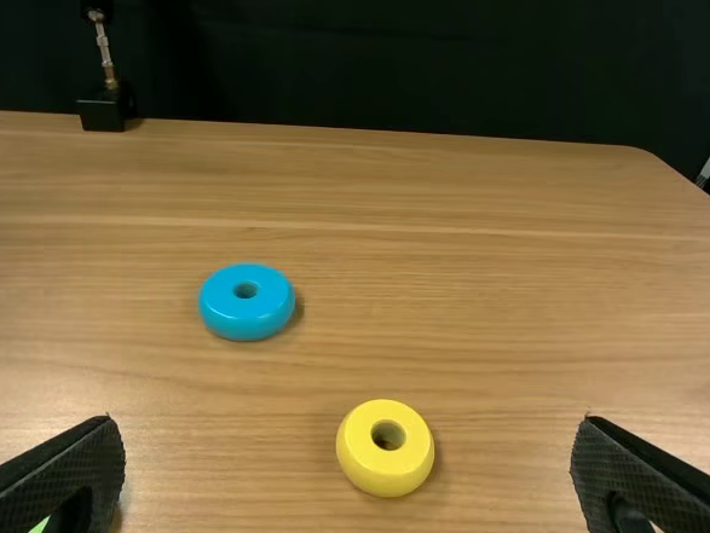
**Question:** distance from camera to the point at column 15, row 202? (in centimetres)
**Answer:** 40.2

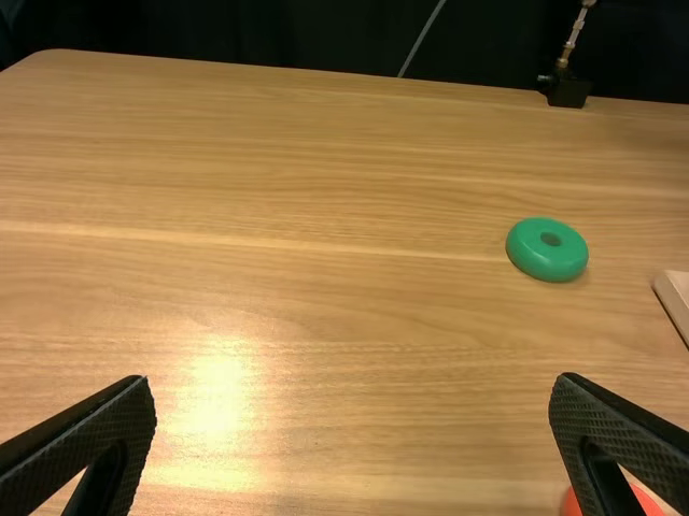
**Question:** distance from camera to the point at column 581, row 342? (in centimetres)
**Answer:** 26.6

